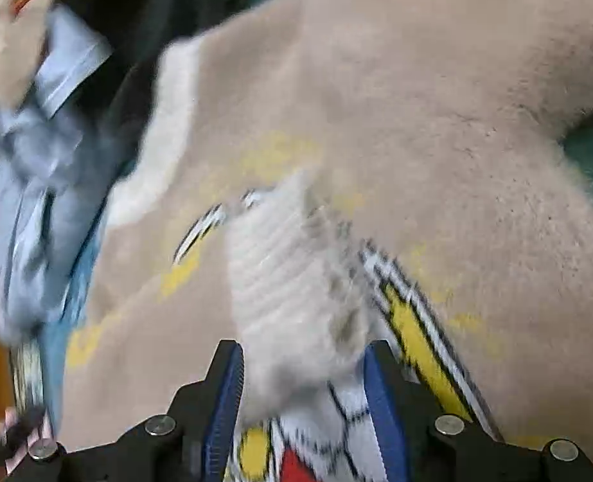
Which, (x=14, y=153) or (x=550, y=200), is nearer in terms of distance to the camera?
(x=550, y=200)

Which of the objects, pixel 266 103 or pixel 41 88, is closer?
pixel 266 103

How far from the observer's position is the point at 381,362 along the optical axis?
99 mm

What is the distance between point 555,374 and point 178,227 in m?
0.193

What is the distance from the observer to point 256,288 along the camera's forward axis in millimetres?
154

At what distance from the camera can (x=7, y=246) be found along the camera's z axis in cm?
54.8

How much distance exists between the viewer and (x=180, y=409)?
0.277ft

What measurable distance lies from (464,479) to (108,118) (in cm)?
29.0

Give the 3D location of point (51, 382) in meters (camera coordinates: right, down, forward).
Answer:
(-0.397, 0.225, 0.517)

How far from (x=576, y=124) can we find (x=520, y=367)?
74 millimetres

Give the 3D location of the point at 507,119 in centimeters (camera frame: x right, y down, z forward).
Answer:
(6.1, -3.6, 9.8)

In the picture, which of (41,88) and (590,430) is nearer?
(590,430)

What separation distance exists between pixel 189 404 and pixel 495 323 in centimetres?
8.2

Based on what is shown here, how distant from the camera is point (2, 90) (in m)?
0.242

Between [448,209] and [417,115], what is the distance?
0.111ft

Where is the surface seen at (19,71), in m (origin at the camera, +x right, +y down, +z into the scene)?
(-0.223, -0.138, 0.237)

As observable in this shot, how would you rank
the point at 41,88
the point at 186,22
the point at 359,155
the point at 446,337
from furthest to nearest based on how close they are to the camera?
the point at 41,88 > the point at 186,22 > the point at 359,155 > the point at 446,337

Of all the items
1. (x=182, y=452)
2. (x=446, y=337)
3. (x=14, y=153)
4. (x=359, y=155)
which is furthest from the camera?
(x=14, y=153)

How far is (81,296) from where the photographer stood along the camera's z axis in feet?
1.375

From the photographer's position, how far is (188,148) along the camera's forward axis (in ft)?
0.688

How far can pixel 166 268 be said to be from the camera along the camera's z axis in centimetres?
21.2

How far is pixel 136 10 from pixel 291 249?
0.219 metres

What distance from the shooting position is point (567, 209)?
0.284ft
